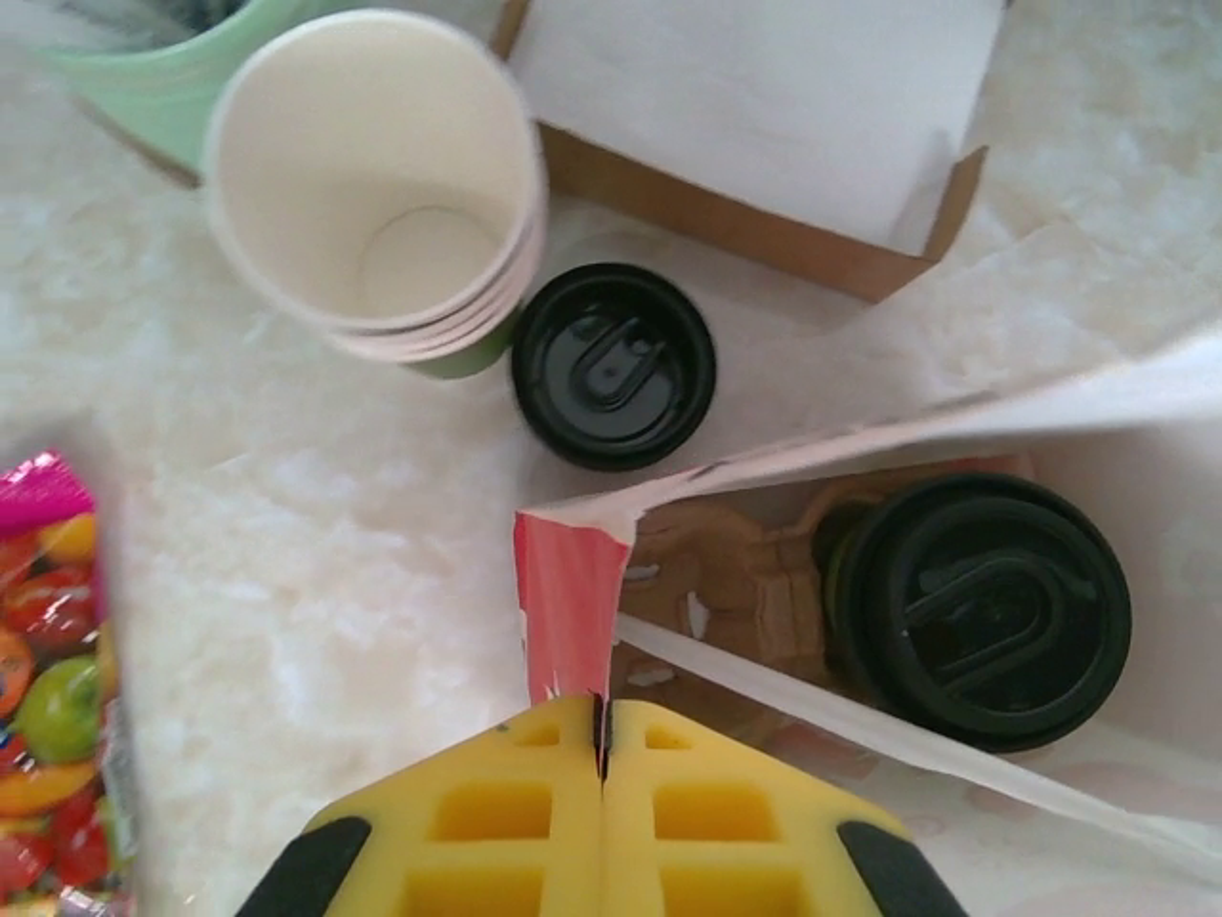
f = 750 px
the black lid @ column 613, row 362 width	9 centimetres
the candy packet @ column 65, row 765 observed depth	30 centimetres
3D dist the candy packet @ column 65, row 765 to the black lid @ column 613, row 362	28 centimetres
